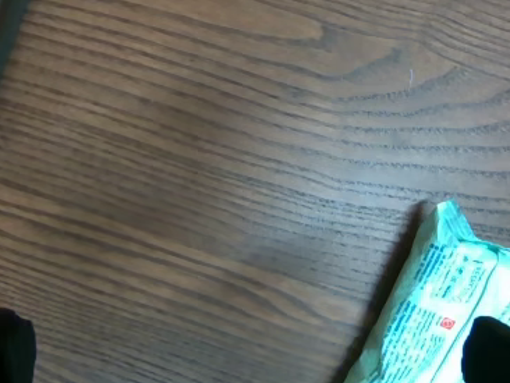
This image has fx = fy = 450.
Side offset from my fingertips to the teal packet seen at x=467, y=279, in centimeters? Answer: 9.1 right
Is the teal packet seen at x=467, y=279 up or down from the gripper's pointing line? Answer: down
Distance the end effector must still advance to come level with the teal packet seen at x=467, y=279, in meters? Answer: 0.076
